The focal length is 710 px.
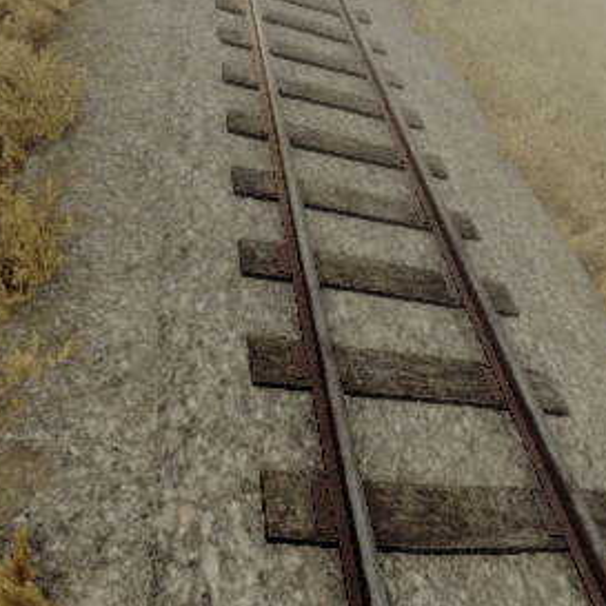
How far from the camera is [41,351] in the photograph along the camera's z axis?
467 centimetres

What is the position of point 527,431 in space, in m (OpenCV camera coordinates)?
(1.59, 0.85, 5.27)

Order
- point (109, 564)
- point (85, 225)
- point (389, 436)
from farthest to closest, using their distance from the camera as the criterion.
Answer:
point (85, 225)
point (389, 436)
point (109, 564)

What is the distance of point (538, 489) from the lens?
4.99 meters

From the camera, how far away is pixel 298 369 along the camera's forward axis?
4960 millimetres

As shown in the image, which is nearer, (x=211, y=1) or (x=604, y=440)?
(x=604, y=440)

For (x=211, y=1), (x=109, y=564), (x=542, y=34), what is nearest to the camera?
(x=109, y=564)

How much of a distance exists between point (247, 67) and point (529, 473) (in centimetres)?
523

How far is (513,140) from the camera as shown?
29.2 feet

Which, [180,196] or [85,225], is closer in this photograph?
[85,225]

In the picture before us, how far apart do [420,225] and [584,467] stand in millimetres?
2478

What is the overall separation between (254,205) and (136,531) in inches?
114

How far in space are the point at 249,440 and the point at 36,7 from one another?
20.2ft

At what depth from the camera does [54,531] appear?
3969 millimetres

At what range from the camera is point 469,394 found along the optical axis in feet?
17.6

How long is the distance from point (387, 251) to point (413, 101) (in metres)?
3.36

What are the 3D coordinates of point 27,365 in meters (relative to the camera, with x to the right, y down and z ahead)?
(-1.66, 0.33, 4.53)

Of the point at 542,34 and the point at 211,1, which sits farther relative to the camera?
the point at 542,34

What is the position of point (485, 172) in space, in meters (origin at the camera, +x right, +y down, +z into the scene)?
(2.21, -1.62, 8.42)

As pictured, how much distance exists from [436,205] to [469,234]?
1.50ft

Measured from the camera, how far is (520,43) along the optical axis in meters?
13.4

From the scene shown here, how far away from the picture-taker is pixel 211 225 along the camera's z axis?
19.0 ft

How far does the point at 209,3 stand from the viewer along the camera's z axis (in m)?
8.85
